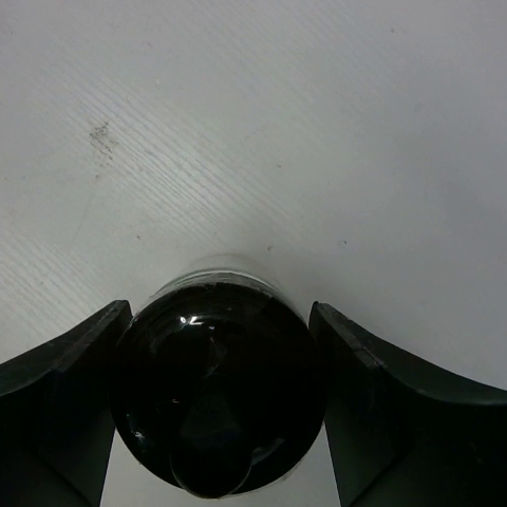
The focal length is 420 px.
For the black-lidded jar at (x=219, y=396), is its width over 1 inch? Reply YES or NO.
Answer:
YES
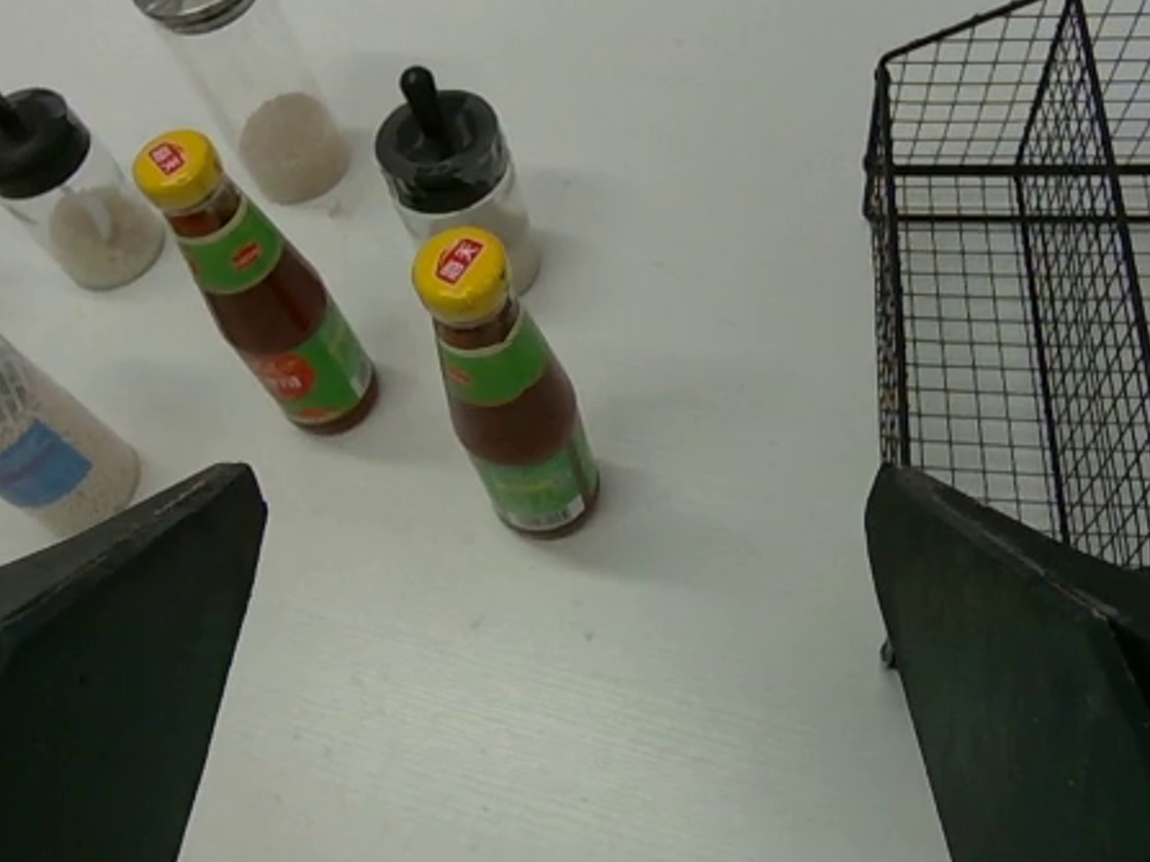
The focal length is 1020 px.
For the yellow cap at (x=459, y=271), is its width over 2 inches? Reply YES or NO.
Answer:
NO
